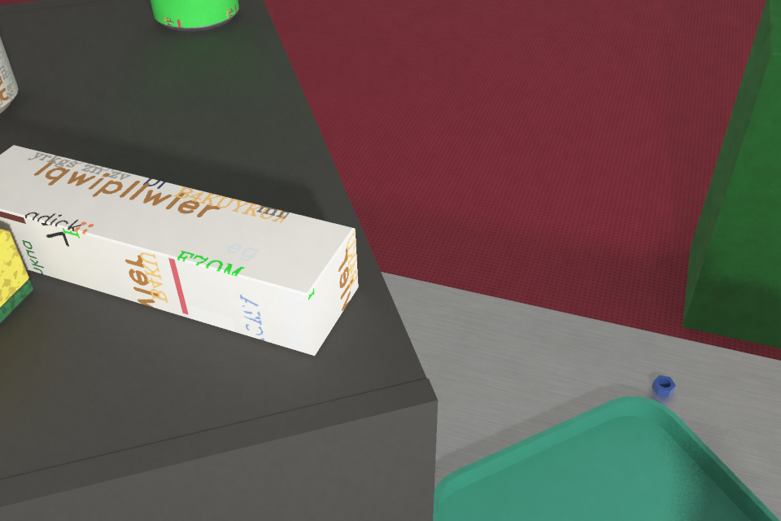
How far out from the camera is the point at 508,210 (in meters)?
2.38

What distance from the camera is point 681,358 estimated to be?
850 millimetres

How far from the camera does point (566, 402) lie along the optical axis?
0.81m

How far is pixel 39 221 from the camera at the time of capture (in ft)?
1.19

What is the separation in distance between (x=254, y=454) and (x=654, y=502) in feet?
1.69

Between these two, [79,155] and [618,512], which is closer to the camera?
[79,155]

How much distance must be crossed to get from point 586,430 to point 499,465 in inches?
4.03

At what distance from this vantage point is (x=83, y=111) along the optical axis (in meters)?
0.51

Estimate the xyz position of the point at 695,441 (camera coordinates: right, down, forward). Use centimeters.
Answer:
(28.5, 16.9, 73.8)

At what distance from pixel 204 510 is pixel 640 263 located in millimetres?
2011

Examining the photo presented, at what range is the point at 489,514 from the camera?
0.71 meters

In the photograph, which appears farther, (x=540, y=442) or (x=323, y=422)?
(x=540, y=442)

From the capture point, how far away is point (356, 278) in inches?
14.75

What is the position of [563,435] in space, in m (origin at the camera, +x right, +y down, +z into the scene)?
(0.167, 0.168, 0.760)

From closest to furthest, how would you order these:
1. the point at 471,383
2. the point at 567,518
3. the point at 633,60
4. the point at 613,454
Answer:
the point at 567,518 → the point at 613,454 → the point at 471,383 → the point at 633,60

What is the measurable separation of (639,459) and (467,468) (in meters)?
0.17

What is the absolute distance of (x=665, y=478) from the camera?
73.4 centimetres
